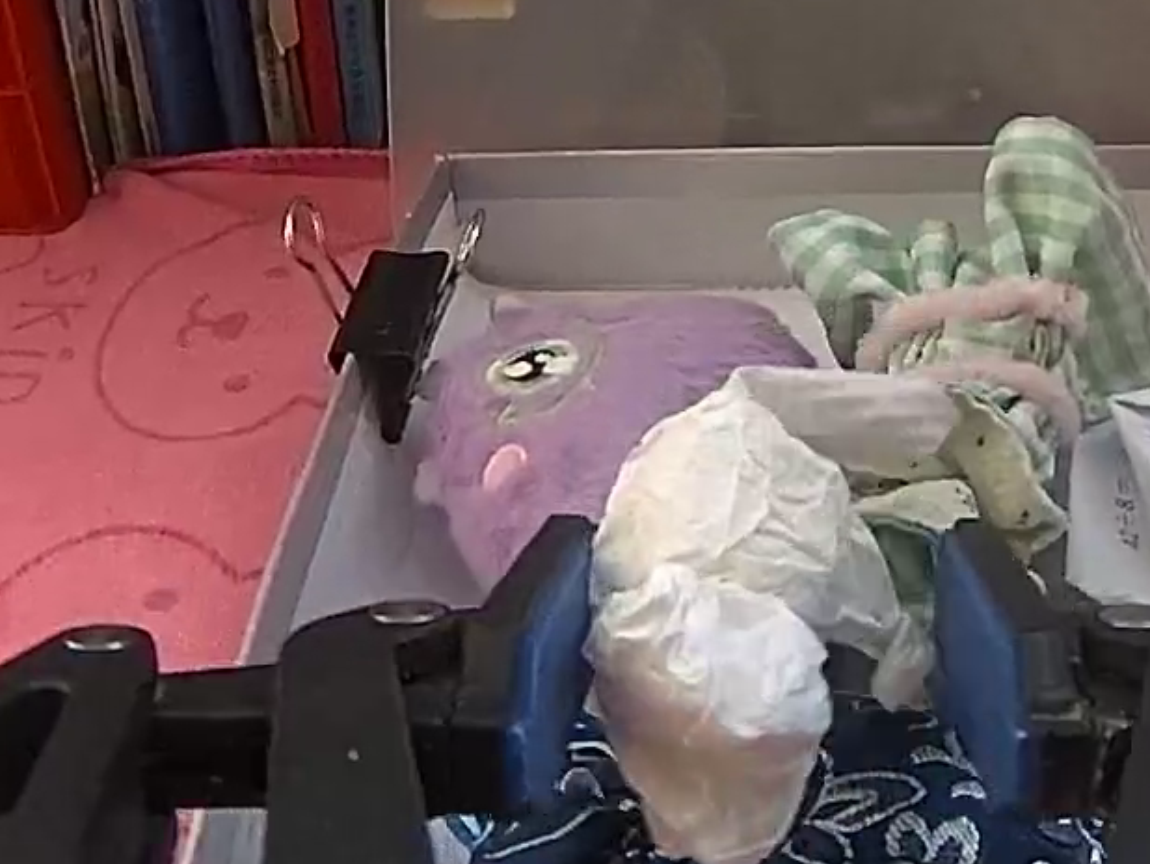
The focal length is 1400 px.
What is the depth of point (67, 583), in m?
0.22
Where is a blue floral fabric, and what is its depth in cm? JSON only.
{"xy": [832, 855], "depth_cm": 14.3}
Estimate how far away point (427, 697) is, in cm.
9.9
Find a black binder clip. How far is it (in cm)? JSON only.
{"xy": [399, 324], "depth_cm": 23.3}
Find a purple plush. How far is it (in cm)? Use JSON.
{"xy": [553, 408], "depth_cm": 20.9}
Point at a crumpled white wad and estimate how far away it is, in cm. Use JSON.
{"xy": [730, 641], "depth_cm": 12.4}
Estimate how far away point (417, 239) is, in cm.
26.6
